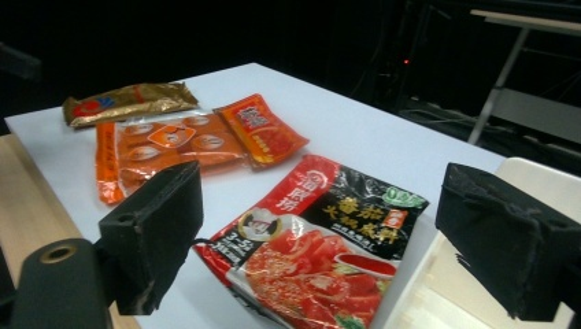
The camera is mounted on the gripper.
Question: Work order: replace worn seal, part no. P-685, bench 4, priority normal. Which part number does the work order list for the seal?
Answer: The work order lists part number P-685.

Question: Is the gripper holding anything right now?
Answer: No, there is nothing between the gripper's two dark jaws but open space and the view of the table.

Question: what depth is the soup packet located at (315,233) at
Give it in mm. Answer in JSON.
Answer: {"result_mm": 270}

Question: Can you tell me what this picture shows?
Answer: Seen between two dark gripper jaws, a white tabletop holds a few shiny food packets in gold, orange, and red and black, with a dark room behind.

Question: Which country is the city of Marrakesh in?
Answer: Marrakesh is in Morocco.

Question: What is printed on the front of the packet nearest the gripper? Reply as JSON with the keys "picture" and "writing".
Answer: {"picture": "red food with a small bowl of red sauce", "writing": "Chinese characters"}

